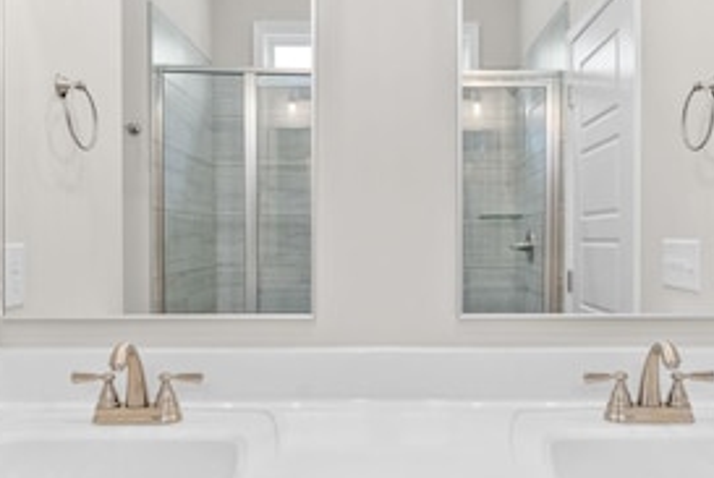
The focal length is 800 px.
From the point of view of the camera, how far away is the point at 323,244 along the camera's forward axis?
144cm

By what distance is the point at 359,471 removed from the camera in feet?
3.49

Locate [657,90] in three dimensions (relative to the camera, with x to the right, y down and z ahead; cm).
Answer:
(53, -26, 137)

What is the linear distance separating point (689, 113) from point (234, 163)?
2.67ft

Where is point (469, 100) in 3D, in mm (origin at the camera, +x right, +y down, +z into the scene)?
(202, -247, 1402)

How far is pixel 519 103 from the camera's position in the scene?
1395 mm

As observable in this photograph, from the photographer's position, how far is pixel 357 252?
1.44 m

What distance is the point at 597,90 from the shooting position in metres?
1.37

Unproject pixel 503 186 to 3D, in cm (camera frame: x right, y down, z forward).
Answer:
(26, -9, 140)

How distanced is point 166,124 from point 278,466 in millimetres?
650

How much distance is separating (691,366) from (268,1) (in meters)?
0.99

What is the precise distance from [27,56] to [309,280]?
64 centimetres

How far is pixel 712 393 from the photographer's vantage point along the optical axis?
138 cm

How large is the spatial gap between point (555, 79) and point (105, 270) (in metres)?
0.86

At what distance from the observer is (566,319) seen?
1.41m

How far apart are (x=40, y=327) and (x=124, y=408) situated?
0.25 metres

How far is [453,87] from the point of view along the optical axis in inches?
55.5

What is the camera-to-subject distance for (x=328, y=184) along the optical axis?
1435 mm
